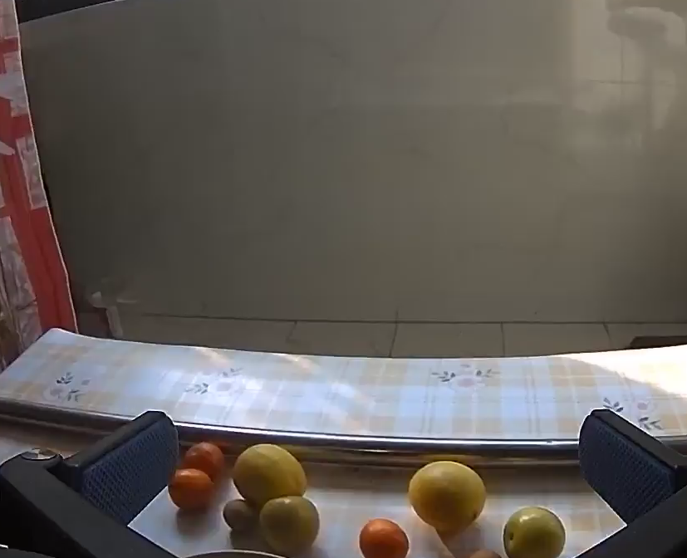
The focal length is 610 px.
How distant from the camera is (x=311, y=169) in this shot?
1655mm

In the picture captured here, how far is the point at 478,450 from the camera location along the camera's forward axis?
1.701ft

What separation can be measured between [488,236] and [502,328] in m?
0.28

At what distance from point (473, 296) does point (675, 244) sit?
23.30 inches

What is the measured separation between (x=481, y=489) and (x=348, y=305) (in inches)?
52.73

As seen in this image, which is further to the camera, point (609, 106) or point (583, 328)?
point (583, 328)

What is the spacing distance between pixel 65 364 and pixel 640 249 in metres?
1.43

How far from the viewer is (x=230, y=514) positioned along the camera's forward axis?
480 mm

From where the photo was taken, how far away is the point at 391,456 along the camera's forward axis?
0.53 metres

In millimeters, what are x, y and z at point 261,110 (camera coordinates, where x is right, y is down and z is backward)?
(-223, -451, -1615)

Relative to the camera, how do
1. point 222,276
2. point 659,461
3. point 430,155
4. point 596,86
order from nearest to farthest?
point 659,461
point 596,86
point 430,155
point 222,276

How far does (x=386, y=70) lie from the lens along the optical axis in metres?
1.51

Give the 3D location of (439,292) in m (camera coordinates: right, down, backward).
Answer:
(0.266, 0.039, -1.722)

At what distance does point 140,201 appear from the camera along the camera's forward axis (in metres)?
1.79

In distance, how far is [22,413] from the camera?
620mm

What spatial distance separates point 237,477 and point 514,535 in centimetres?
22.9

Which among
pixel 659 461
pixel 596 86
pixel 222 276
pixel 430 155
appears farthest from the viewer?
pixel 222 276

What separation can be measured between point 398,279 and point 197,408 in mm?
1129

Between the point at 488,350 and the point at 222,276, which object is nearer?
the point at 488,350

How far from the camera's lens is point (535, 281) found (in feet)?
5.41

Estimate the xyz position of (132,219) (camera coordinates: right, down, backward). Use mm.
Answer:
(-648, -180, -1824)

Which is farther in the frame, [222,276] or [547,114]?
[222,276]

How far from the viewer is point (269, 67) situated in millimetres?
1562
